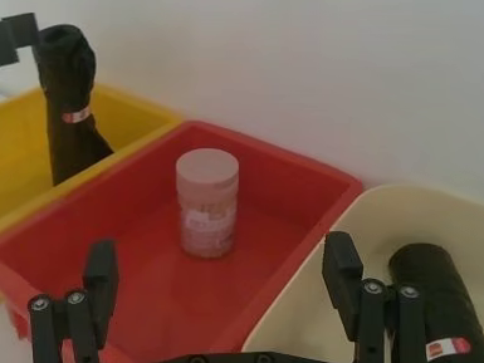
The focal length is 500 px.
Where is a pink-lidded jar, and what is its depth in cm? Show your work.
Position in the image: (205, 171)
Opposite edges: (207, 148), (207, 256)
Size in the image = 256 - 148 = 108 px
True size: about 8.8 cm
Depth = focal length * true size / size in the image = 500 * 8.8 / 108 = 40.7 cm
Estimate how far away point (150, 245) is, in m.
0.42
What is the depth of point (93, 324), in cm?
14.3
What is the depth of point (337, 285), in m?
0.16
